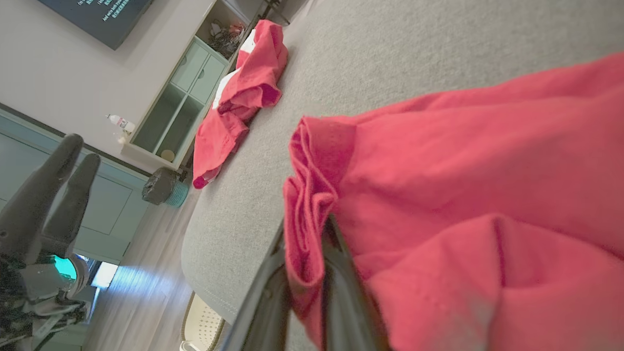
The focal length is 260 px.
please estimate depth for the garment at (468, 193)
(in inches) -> around 3.4 inches
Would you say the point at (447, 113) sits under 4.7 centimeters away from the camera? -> no
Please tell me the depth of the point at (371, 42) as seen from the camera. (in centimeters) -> around 21.2 centimeters
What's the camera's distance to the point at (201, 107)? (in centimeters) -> around 210.3 centimeters
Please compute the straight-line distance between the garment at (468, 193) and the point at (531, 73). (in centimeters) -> around 5.6 centimeters
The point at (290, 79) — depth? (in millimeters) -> around 318 millimeters
